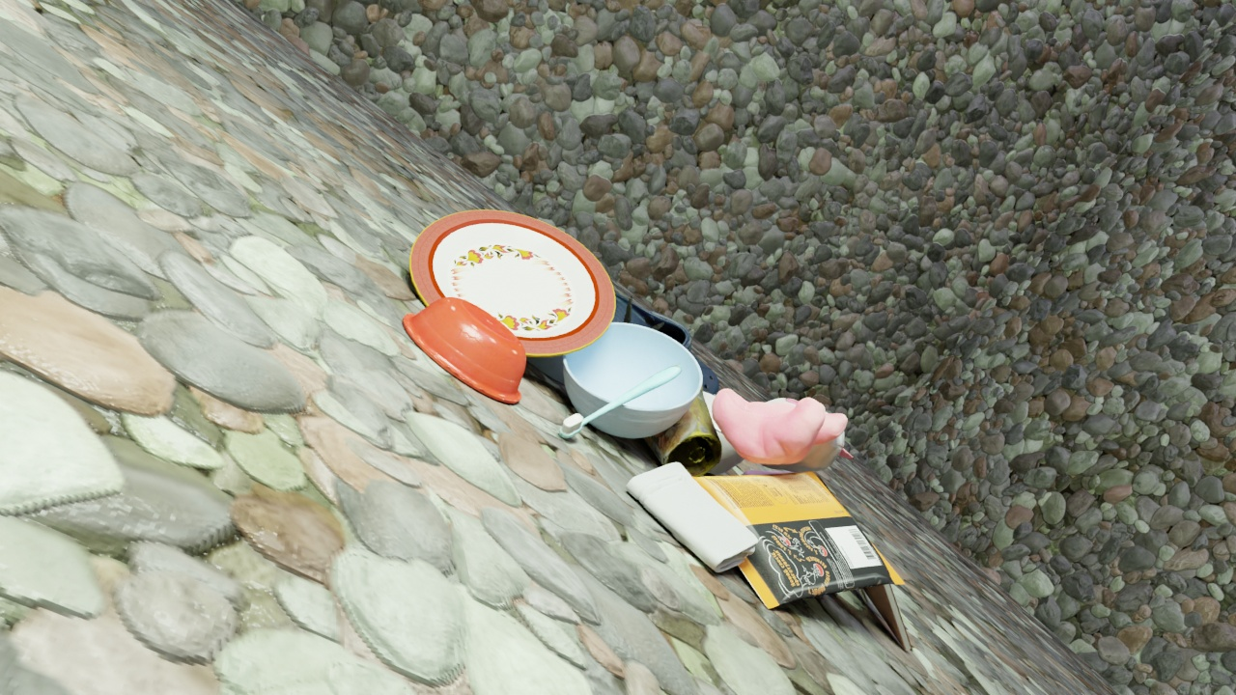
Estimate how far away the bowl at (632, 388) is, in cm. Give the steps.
Opposite edges: (563, 380), (703, 380)
Physical size ≈ 15.1 cm
Apparent size = 703 - 563 = 140 px
Focal length ≈ 890 px
Depth = focal length · physical size / apparent size = 890 · 15.1 / 140 = 96.0 cm
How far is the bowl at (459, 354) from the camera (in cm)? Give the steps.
Opposite edges: (404, 315), (520, 397)
Physical size ≈ 13.0 cm
Apparent size = √((520 - 404)² + (397 - 315)²) = 142 px
Depth = focal length · physical size / apparent size = 890 · 13.0 / 142 = 81.5 cm
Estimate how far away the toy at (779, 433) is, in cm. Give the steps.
Opposite edges: (712, 411), (847, 426)
Physical size ≈ 15.6 cm
Apparent size = √((847 - 712)² + (426 - 411)²) = 136 px
Depth = focal length · physical size / apparent size = 890 · 15.6 / 136 = 102.1 cm
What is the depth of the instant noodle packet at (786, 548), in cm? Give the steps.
Opposite edges: (696, 478), (902, 582)
Physical size ≈ 23.6 cm
Apparent size = √((902 - 696)² + (582 - 478)²) = 231 px
Depth = focal length · physical size / apparent size = 890 · 23.6 / 231 = 90.9 cm
